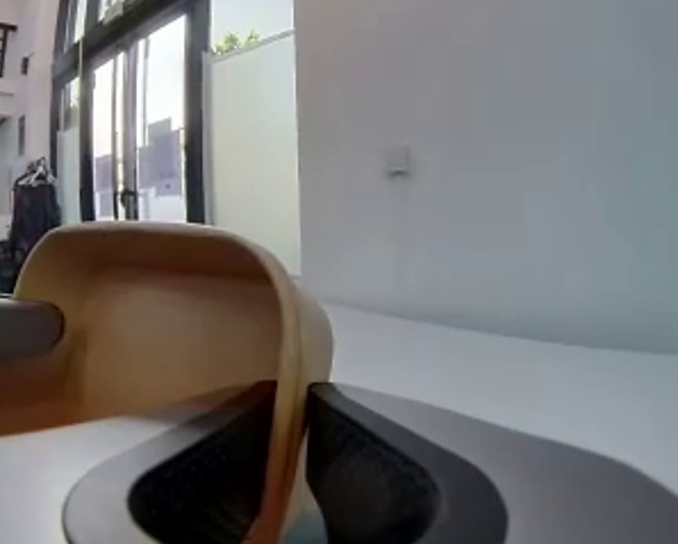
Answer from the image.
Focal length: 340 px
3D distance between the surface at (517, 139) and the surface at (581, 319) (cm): 52.7
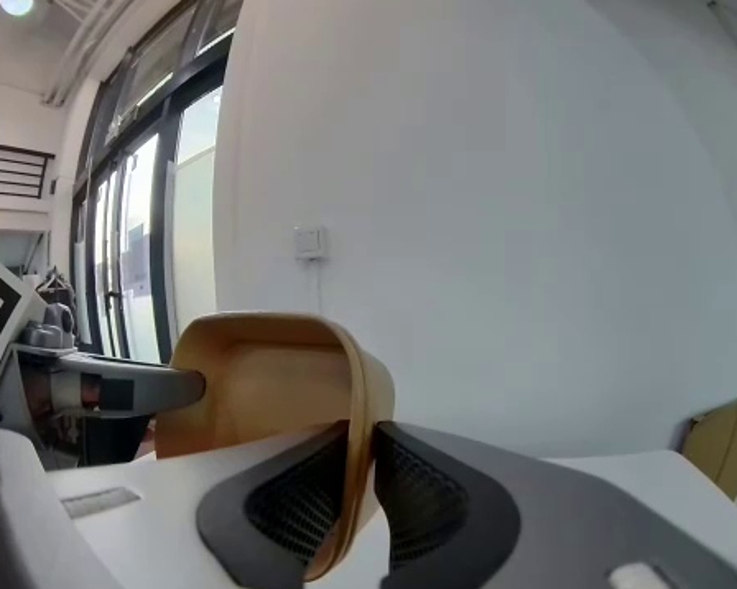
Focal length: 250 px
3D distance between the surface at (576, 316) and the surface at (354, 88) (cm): 80.2
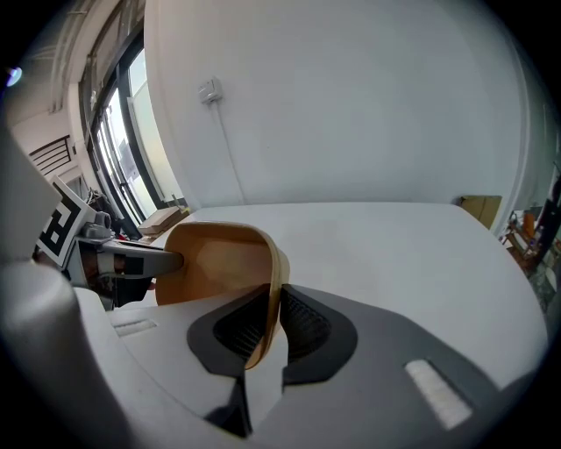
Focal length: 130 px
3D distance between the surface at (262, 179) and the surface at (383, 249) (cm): 46.6
